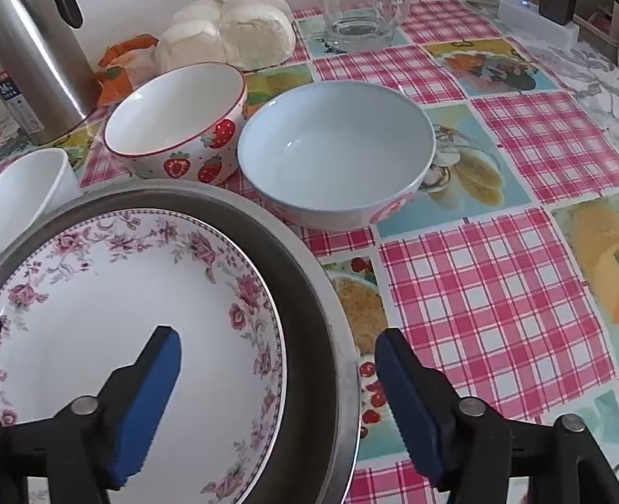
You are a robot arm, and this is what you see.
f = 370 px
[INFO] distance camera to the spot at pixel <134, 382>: 0.081 m
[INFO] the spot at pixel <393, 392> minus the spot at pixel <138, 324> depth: -0.084 m
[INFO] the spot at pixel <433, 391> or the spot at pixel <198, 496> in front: The spot at pixel <433, 391>
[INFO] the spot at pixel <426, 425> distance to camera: 0.073 m
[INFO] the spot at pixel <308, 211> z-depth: 0.175 m
